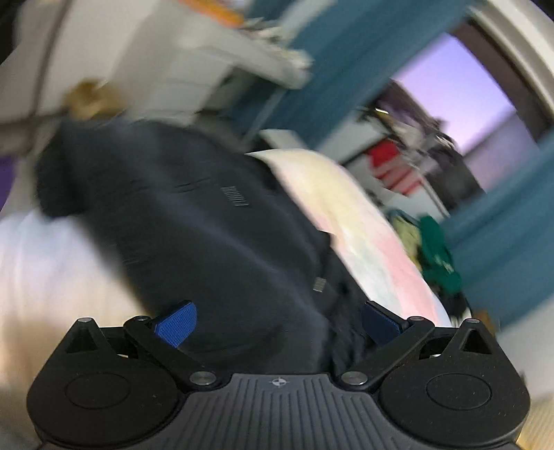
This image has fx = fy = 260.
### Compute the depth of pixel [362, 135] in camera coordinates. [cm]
It's roughly 184.1 cm from the lens.

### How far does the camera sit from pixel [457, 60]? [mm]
I'd say 1371 mm.

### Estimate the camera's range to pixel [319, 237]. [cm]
Its depth is about 37.0 cm.

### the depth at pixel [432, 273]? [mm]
I'd say 1546 mm.

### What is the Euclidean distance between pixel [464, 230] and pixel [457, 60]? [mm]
Looks like 1493 mm.

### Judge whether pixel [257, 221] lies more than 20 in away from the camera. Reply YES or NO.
NO

